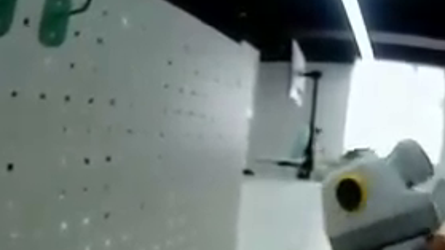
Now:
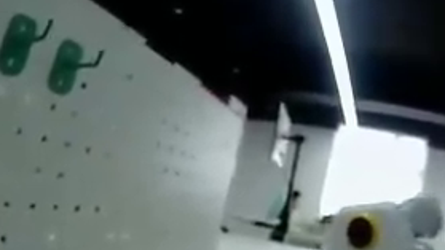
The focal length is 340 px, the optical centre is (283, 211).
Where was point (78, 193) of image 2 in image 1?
[87, 147]
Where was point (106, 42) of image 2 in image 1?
out of view
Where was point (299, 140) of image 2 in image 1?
[316, 77]
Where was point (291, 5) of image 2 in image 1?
out of view
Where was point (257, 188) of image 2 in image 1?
[278, 128]
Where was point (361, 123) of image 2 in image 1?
[377, 56]
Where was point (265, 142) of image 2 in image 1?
[281, 81]
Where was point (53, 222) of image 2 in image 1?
[63, 180]
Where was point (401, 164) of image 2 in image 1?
[421, 95]
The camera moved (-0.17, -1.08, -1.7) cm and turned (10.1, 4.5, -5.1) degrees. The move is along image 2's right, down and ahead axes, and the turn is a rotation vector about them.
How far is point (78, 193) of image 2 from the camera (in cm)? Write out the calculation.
In image 1: (87, 147)
Lens distortion: too large to triangulate
Depth by eye ≈ 25.6 cm
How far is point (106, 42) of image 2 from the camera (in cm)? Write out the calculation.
In image 1: out of view, so can't triangulate
Depth by eye ≈ 23.8 cm
